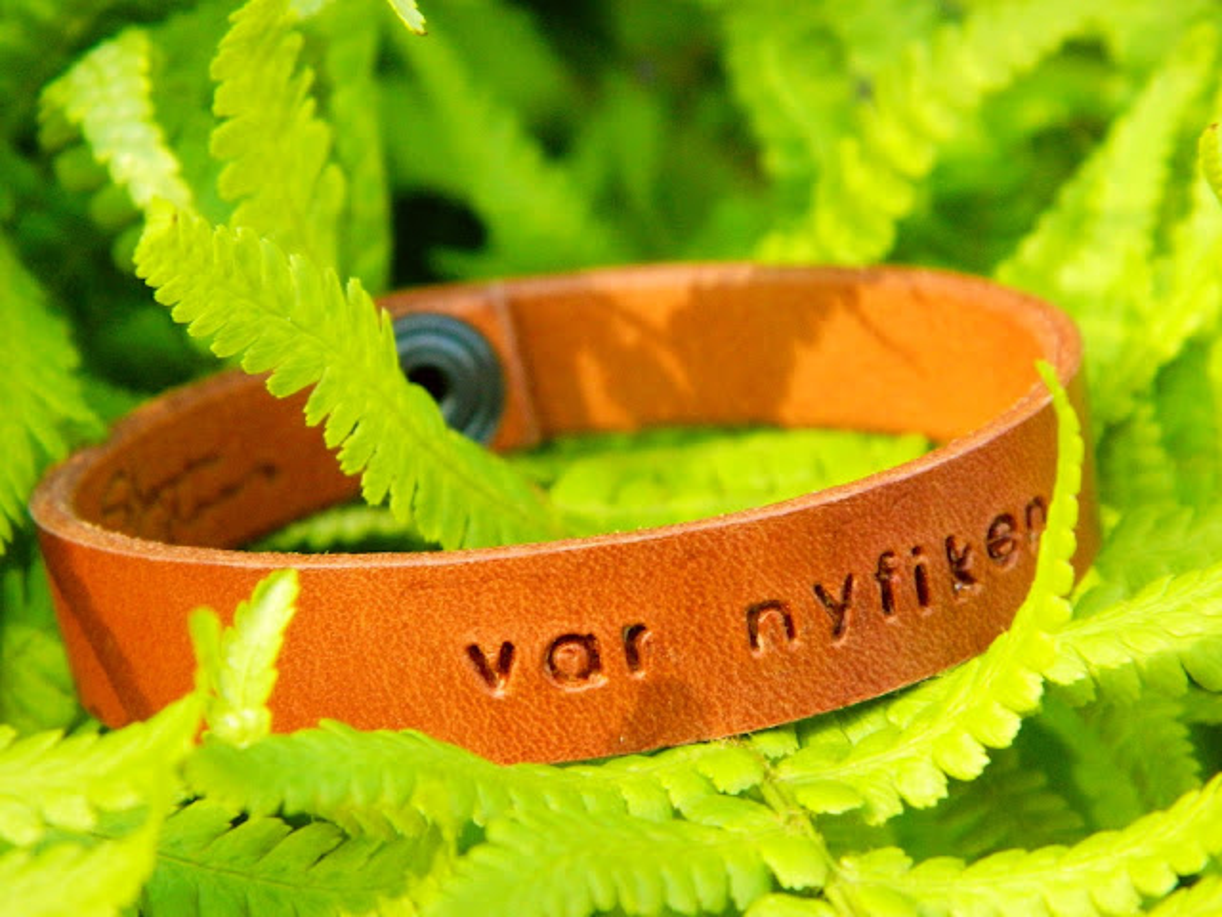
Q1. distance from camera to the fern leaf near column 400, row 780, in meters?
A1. 0.119 m

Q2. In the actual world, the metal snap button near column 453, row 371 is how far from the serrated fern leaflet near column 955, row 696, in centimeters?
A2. 7.2 cm

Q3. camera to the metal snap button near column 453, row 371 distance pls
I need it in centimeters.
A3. 19.1 cm

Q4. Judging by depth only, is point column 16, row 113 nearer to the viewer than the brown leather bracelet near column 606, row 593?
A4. no

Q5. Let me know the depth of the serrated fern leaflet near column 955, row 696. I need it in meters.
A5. 0.131 m

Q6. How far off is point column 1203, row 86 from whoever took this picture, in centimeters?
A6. 18.2 cm

